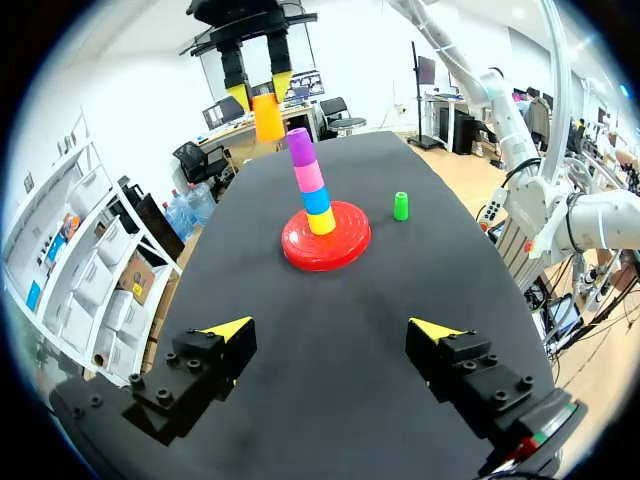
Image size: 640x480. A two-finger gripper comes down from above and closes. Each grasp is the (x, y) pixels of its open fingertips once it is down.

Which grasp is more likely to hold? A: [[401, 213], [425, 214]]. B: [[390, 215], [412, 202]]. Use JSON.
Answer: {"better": "B", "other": "slips"}

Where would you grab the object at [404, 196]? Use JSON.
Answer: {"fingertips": [[389, 208], [412, 209]]}

